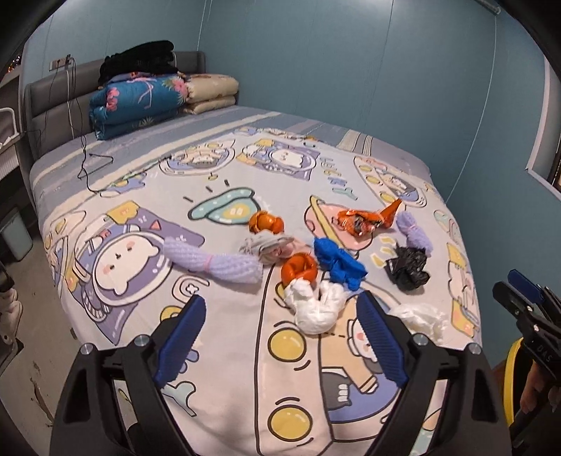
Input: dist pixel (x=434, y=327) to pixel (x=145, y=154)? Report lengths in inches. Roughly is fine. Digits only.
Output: 40
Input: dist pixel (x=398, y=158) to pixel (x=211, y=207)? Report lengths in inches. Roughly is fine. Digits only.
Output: 45
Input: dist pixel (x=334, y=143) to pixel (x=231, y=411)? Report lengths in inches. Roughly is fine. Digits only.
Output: 47
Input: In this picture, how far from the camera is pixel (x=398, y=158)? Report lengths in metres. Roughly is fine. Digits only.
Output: 1.09
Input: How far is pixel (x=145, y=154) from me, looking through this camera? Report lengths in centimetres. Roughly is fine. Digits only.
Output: 72
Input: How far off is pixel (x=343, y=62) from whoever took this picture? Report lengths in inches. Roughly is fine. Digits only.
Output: 47
